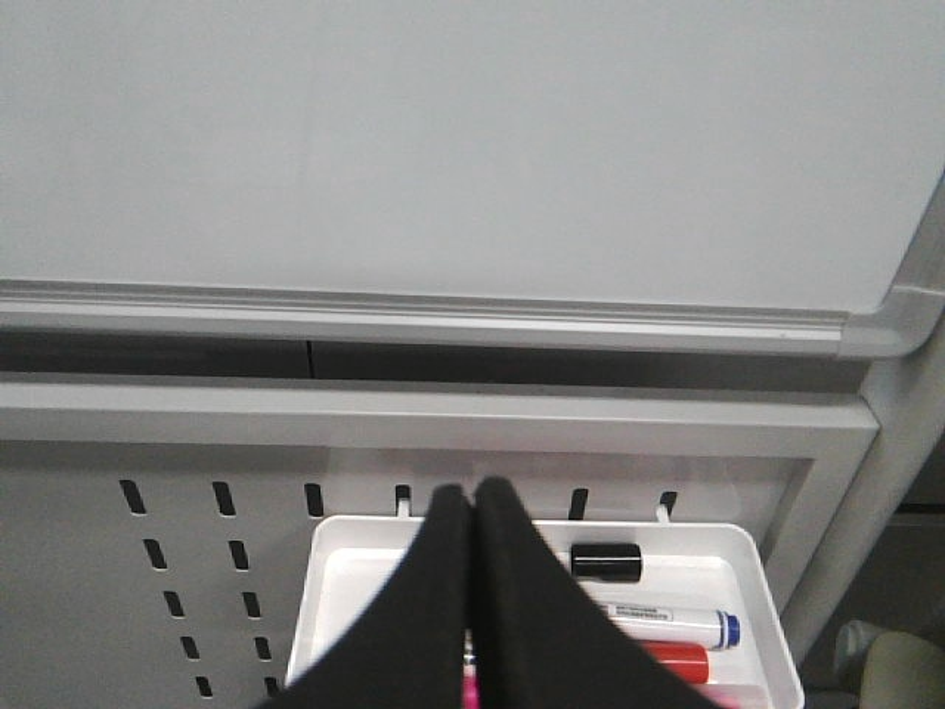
Relative to the camera, the blue-capped marker at (672, 616) sits at a depth of 12 inches.
The camera sees the black cap at (606, 562) at a depth of 13 inches.
